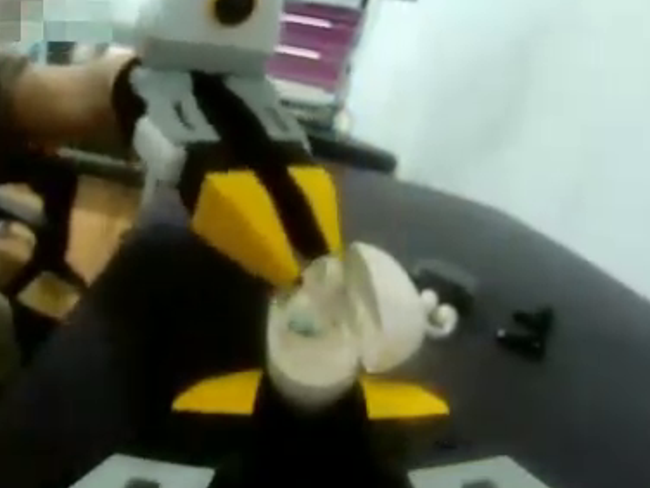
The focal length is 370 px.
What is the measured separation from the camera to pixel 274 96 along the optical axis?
19.9 cm

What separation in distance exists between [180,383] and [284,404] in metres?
0.043

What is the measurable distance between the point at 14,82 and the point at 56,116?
7.3 cm

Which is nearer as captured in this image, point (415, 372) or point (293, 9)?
point (415, 372)

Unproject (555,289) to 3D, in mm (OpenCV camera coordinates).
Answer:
(252, 56, 343)

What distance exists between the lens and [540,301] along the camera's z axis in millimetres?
296

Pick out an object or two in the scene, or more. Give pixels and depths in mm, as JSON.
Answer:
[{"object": "white charging case", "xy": [337, 319], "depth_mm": 119}]

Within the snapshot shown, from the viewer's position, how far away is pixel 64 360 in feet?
0.338

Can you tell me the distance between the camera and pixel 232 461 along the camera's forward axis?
66 millimetres

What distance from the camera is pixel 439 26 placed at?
118.6cm

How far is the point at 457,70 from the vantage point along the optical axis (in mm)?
1071

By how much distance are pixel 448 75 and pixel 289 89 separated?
28.59 inches

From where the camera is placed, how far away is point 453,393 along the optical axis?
5.97 inches

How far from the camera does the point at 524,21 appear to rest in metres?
0.743

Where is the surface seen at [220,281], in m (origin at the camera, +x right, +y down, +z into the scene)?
(-0.057, 0.021, 0.194)

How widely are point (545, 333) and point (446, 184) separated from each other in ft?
3.086

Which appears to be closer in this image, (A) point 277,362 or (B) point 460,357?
(A) point 277,362
